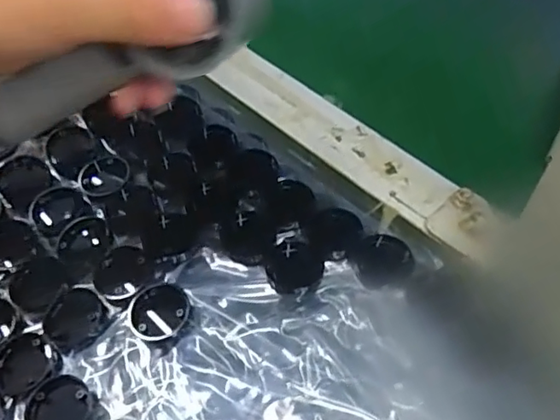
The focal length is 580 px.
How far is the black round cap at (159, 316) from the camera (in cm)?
28.7
